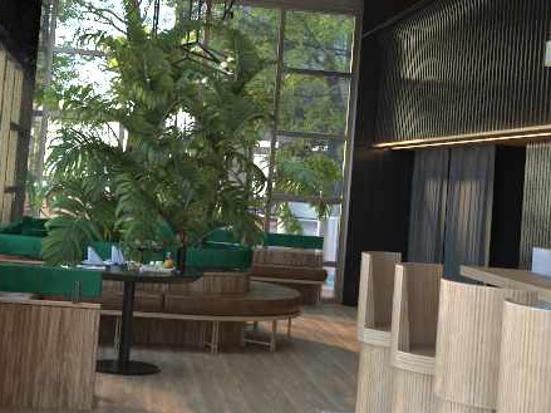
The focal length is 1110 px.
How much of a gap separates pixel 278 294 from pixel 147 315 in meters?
1.39

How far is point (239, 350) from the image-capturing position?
32.0ft

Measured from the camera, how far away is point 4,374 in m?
6.82

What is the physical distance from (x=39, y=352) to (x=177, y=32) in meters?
5.00

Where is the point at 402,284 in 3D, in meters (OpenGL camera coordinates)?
(0.61, -0.37, -5.41)

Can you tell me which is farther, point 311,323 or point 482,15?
point 311,323

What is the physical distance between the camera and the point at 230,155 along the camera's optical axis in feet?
34.8

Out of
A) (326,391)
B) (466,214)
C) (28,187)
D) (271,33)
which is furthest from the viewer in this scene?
(271,33)

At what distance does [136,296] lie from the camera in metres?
9.28

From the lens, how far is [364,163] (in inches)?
559

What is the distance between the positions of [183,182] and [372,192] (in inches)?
190

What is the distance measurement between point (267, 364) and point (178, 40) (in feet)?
11.2

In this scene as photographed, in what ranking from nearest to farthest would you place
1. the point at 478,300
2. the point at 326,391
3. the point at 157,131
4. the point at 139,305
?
the point at 478,300 < the point at 326,391 < the point at 139,305 < the point at 157,131

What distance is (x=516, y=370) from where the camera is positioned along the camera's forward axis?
3853 millimetres

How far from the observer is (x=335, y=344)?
34.9 ft

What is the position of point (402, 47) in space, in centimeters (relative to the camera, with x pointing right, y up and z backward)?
(149, 188, -1309)

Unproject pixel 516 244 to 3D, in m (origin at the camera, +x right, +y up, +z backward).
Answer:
(2.41, -0.37, -11.29)

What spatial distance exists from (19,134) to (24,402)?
347 cm

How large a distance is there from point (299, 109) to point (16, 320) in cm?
796

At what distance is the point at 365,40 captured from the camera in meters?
14.2

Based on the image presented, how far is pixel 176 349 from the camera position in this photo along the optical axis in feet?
31.3

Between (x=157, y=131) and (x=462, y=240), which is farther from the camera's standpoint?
(x=462, y=240)

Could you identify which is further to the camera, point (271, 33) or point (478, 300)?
point (271, 33)
